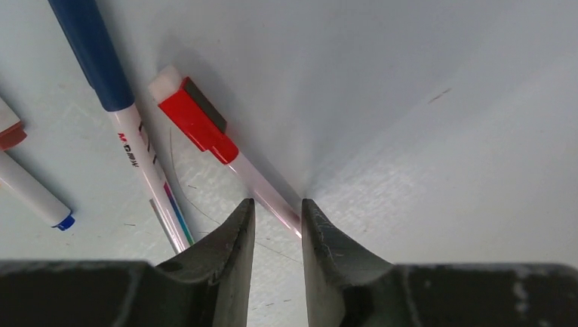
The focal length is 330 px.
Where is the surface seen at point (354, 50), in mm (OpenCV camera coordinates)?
(24, -41, 118)

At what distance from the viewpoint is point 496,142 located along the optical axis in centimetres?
14.7

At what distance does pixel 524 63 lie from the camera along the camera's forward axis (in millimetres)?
127

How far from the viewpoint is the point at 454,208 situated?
6.60 inches

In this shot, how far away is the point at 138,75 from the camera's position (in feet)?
0.379

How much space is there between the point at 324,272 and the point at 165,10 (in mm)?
94

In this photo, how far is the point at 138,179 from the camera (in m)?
0.140

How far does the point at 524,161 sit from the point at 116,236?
0.201 m

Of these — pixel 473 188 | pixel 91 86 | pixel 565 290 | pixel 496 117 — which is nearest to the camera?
pixel 565 290

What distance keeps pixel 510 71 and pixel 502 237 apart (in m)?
0.102

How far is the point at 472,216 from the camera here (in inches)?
6.77

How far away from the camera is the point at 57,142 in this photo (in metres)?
0.127

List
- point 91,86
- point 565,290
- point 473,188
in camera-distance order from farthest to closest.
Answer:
1. point 473,188
2. point 91,86
3. point 565,290

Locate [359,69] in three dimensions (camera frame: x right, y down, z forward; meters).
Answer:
(0.026, -0.035, 0.122)

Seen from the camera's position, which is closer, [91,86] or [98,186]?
[91,86]

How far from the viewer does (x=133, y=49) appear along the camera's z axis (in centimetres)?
11.0

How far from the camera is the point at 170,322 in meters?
0.045

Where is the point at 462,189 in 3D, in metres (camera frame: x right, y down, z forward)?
(0.086, 0.013, 0.161)

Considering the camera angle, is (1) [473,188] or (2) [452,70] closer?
(2) [452,70]

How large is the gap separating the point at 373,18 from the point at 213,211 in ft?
0.348

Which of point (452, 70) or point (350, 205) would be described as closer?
point (452, 70)

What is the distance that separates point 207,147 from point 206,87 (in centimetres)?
2.2

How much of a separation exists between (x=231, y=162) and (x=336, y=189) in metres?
0.051
